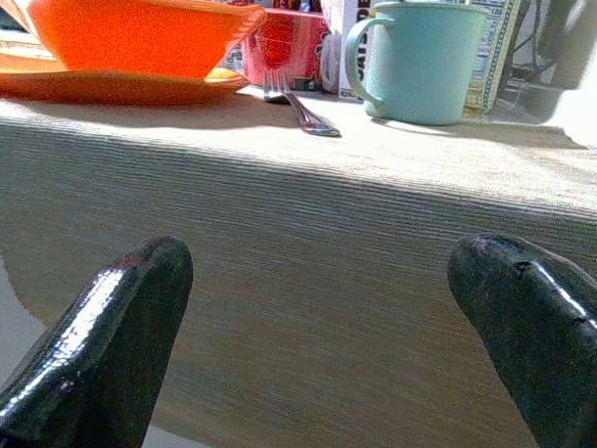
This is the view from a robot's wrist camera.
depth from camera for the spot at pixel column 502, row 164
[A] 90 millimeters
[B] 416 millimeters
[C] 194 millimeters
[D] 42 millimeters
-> C
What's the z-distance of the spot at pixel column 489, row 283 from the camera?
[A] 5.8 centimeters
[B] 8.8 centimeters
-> B
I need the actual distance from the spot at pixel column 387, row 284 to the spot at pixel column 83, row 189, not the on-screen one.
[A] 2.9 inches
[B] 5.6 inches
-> B
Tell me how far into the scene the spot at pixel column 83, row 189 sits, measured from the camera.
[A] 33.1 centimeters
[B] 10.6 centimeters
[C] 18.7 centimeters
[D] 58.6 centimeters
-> C
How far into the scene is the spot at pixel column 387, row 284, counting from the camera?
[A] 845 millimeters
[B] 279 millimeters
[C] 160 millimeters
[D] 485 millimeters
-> C
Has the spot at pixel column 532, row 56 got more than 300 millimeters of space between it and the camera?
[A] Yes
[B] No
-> A
